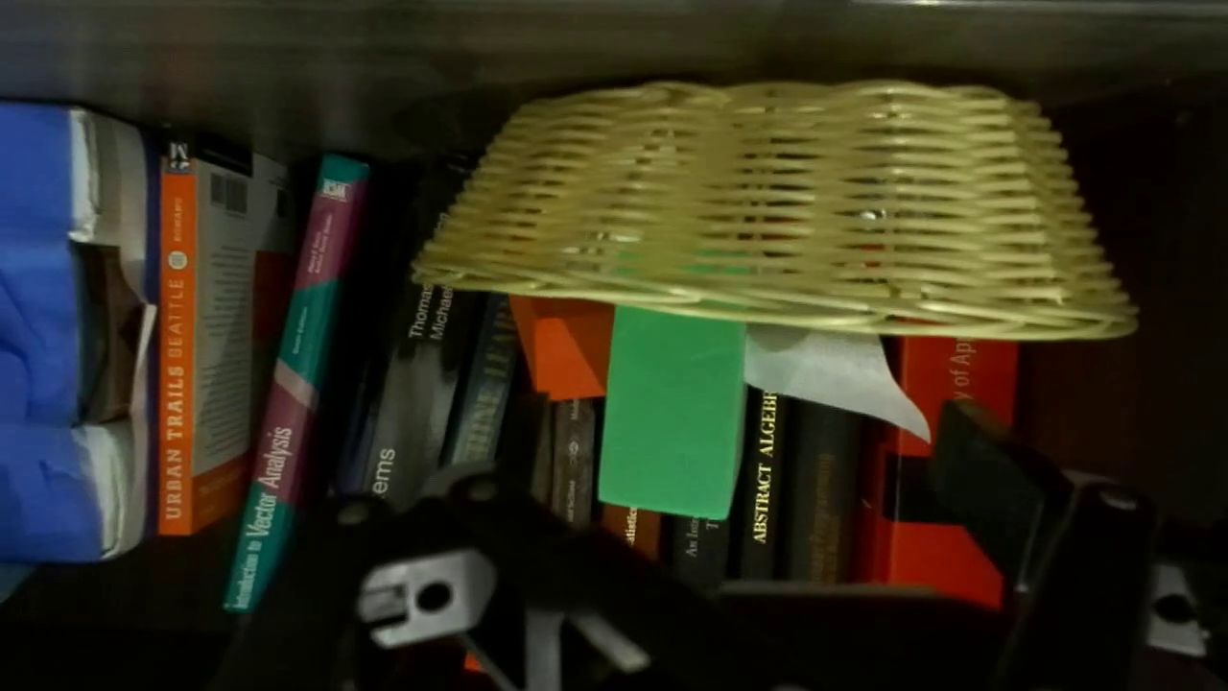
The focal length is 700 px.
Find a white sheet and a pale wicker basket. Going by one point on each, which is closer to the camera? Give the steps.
White sheet: pixel (835, 374), depth: about 22.2 cm
Pale wicker basket: pixel (767, 205), depth: about 17.9 cm
Comparison: 17.9 < 22.2
Answer: pale wicker basket
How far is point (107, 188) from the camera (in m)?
0.273
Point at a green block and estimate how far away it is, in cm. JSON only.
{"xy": [672, 414], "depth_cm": 19.9}
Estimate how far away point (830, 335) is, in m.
0.218
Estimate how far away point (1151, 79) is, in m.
0.193
